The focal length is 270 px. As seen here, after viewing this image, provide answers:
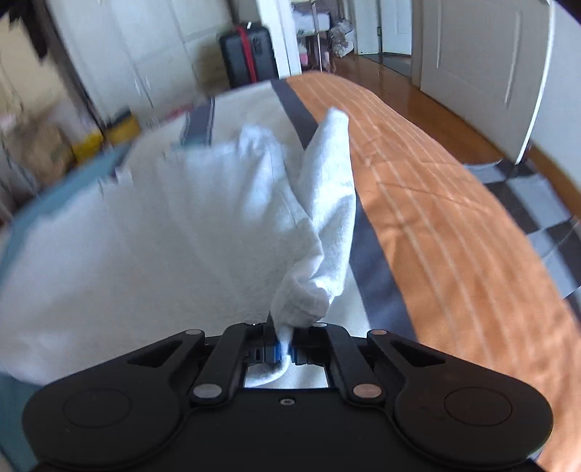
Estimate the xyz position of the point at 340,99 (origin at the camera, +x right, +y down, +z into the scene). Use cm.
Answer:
(10.0, -28.3, 43.8)

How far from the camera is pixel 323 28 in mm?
1125

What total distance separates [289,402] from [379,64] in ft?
7.90

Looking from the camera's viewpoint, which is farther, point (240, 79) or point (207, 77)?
point (207, 77)

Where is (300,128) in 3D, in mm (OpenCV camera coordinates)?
(21, -185, 375)

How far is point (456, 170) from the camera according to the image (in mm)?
319

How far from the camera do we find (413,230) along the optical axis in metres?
0.25

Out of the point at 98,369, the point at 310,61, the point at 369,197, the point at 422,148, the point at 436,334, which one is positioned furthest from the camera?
the point at 310,61

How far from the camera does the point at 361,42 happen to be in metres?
1.78

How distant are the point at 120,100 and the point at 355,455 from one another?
197.2cm

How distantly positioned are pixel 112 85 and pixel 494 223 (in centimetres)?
196.4

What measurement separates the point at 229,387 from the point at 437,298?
0.21 m

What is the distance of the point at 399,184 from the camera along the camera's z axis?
29.2 centimetres

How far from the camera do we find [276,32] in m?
0.92

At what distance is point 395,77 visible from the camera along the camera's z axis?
1.50 metres

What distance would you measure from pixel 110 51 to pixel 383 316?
193.7 cm

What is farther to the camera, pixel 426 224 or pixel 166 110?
pixel 166 110

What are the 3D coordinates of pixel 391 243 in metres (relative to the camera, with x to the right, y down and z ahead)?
(0.100, -0.008, 0.245)

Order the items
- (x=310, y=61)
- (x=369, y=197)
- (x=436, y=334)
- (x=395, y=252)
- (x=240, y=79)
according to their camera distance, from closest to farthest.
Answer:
(x=436, y=334) → (x=395, y=252) → (x=369, y=197) → (x=240, y=79) → (x=310, y=61)

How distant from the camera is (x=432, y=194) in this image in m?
0.28

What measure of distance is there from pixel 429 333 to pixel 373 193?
16.3 centimetres

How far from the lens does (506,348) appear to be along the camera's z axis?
0.17 metres

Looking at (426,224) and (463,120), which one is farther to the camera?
(463,120)
